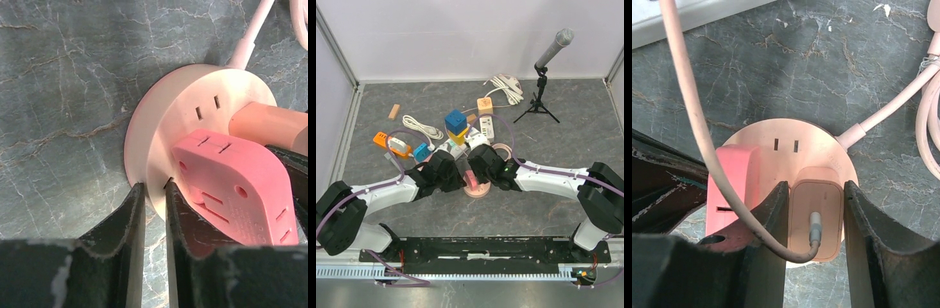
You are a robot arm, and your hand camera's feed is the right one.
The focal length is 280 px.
Operator: Find: distance between gripper tips and the peach charger plug located at column 815, row 211. [millimeters] No need to be exact.
Robot: 17
Operator: Find: distance between gripper tips and the white power strip located at column 644, row 26. [millimeters] No need to be exact.
Robot: 144
